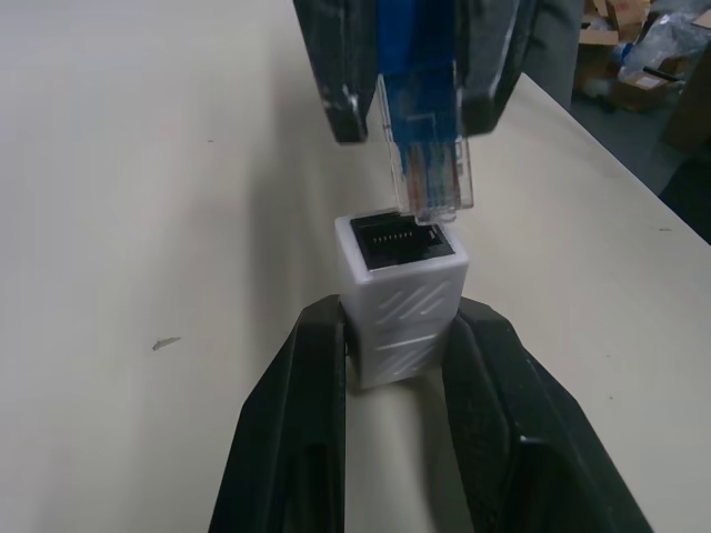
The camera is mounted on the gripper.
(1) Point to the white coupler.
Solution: (x=400, y=295)
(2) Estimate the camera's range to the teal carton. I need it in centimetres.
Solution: no teal carton visible
